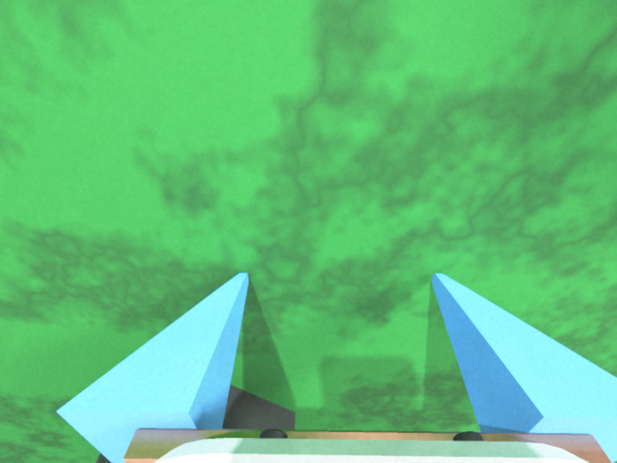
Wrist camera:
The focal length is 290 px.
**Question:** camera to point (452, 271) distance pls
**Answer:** Approximately 10.8 centimetres.

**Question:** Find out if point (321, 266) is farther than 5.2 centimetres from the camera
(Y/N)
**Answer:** Y.

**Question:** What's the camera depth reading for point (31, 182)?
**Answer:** The camera is 8.9 centimetres from point (31, 182).

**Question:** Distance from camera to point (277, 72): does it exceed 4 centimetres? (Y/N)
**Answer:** Y.

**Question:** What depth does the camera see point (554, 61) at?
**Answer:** That's 7.1 centimetres.

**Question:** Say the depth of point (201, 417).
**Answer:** It's roughly 6.4 centimetres from the lens.

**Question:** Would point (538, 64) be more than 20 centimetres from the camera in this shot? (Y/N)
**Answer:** N.

